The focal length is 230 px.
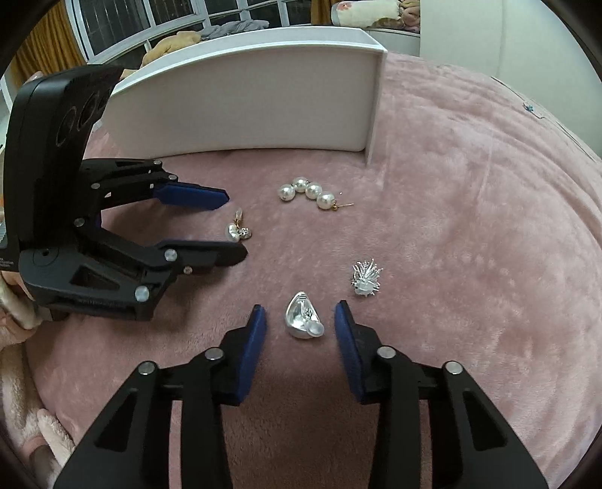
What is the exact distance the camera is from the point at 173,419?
0.092 m

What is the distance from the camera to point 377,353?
0.075m

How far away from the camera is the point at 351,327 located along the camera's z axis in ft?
0.303

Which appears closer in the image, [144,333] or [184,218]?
[144,333]

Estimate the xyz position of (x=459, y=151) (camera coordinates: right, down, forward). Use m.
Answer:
(0.150, -0.093, 0.166)

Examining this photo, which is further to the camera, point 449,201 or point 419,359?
point 449,201

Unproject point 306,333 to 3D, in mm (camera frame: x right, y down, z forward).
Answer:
(3, 40, 108)

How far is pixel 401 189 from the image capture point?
0.151 m

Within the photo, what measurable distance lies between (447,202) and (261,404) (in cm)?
17.1

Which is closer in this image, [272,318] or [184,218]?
[272,318]

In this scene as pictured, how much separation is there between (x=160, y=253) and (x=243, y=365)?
70 mm

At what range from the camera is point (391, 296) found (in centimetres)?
11.5

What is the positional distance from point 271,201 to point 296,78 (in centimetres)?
9.2

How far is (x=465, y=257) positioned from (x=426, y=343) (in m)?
0.061

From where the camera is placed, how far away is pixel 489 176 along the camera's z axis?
14.5 centimetres

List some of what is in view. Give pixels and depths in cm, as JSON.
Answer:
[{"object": "curved four-pearl earring", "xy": [307, 193], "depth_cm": 15.5}, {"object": "shiny silver earring", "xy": [303, 318], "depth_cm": 11.2}, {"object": "spiky silver earring", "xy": [366, 279], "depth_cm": 11.9}, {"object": "white box", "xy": [256, 102], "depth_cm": 14.9}]

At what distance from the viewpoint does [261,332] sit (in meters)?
0.103

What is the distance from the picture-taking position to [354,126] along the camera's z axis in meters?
0.161
